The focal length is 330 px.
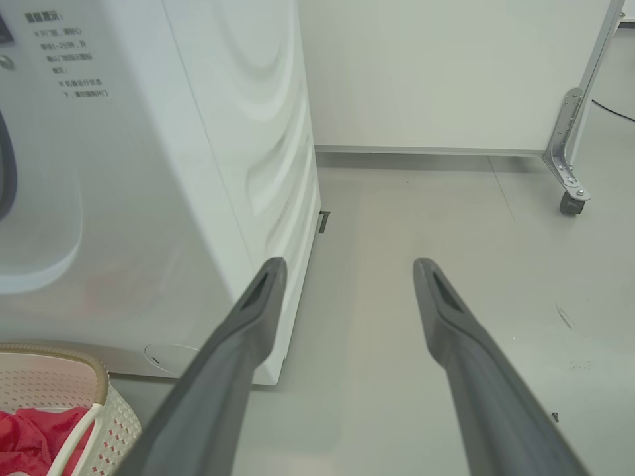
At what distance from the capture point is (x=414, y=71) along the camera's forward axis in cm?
74.4

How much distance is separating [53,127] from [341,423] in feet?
1.50

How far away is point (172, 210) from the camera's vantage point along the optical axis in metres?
0.26

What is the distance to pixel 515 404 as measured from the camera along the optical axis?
0.06 metres

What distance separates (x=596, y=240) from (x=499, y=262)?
248 millimetres

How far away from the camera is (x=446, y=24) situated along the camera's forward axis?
674 millimetres

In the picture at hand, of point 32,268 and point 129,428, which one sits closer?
point 32,268

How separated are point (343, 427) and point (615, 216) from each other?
0.81 metres

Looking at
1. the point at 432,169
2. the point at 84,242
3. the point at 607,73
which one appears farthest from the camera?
the point at 607,73

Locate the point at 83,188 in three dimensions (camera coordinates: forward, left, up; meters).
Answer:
(0.256, 0.179, 0.038)

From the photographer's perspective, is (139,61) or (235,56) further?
(235,56)

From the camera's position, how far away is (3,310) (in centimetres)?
40.2

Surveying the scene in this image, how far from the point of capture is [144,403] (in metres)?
0.49

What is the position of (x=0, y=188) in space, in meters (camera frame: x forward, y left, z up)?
(0.291, 0.279, 0.044)

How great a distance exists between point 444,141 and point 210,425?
35.48 inches

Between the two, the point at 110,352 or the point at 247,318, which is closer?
the point at 247,318

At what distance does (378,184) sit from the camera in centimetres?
91.4

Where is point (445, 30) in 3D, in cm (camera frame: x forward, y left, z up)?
(68.0, -26.6, 43.4)

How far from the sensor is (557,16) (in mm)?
626

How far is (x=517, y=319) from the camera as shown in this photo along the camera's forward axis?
55.3 centimetres

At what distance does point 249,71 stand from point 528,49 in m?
0.64

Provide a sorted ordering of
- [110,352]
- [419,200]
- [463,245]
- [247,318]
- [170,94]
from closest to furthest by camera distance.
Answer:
1. [247,318]
2. [170,94]
3. [110,352]
4. [463,245]
5. [419,200]

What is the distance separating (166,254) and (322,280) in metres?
0.40
